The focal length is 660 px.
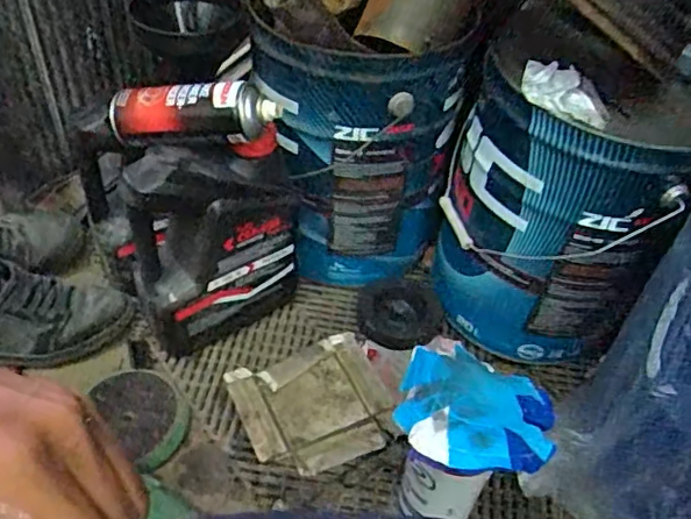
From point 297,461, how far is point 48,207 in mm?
568

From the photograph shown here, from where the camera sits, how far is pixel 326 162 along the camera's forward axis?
2.722 feet

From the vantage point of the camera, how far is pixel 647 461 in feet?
2.07

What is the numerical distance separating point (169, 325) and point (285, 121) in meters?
0.32

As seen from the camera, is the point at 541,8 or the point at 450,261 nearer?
the point at 541,8

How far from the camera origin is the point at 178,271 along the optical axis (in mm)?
808

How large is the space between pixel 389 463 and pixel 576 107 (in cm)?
45.7

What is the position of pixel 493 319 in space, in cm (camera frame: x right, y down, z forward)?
(19.5, 7.9, 86.6)

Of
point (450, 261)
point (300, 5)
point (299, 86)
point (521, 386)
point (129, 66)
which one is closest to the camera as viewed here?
point (521, 386)

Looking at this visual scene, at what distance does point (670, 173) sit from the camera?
0.65 m

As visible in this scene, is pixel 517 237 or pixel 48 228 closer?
pixel 517 237

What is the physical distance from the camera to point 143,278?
0.82 m

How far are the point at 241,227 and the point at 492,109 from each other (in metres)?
0.32

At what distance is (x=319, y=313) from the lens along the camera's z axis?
3.107ft

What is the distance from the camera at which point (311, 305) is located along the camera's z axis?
3.129 ft

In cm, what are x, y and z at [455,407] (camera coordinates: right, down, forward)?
(9.8, 13.2, 58.6)

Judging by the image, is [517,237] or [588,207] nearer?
[588,207]

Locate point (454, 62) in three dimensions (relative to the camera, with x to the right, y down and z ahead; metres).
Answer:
(0.127, -0.229, 0.766)

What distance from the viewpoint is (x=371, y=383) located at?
2.794 feet

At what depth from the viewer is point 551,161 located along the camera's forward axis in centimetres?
67.3

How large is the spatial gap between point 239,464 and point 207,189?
32.6 centimetres

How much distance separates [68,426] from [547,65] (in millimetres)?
612

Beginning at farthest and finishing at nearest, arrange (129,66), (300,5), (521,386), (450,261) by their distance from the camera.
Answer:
(129,66) → (450,261) → (300,5) → (521,386)
